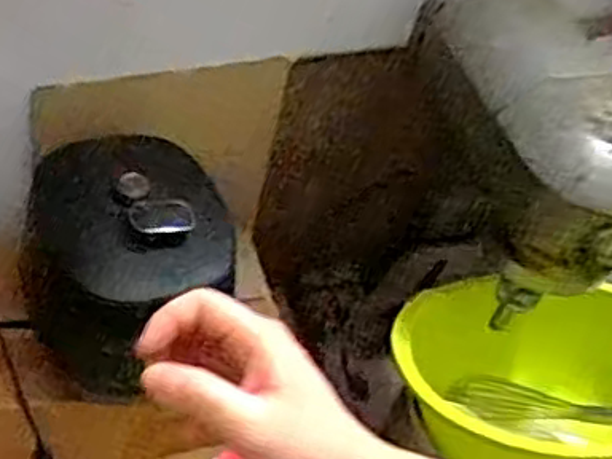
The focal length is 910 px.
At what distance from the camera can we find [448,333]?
56.77 inches

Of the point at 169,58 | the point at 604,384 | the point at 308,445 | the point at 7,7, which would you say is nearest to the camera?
the point at 308,445

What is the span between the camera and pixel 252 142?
1.552 meters

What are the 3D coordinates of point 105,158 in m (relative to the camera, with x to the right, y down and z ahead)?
(-0.279, -0.101, 1.258)

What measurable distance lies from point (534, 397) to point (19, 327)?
0.775 m

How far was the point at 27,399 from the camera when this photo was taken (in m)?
1.258

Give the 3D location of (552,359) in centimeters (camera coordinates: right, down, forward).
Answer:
(36.7, 20.0, 149.7)

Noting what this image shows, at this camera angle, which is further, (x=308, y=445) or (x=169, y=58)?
(x=169, y=58)

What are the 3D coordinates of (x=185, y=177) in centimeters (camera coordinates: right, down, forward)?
(-17.4, -7.6, 131.9)

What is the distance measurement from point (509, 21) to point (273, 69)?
1.156ft

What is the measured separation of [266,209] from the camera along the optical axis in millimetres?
1639

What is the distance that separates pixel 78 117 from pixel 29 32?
0.197 m

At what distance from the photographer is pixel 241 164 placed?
157.6 cm

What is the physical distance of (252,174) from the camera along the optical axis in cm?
158.5

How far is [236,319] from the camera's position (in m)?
0.452

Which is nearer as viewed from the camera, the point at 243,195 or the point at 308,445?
the point at 308,445

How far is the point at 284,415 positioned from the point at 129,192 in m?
0.794

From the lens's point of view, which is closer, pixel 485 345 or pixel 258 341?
pixel 258 341

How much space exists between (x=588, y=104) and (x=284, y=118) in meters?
0.482

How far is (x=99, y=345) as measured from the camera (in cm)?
122.1

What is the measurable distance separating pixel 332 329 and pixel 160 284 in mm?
615

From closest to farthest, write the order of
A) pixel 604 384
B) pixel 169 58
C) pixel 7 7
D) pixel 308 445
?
pixel 308 445 → pixel 7 7 → pixel 169 58 → pixel 604 384

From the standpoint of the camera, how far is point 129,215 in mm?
1178
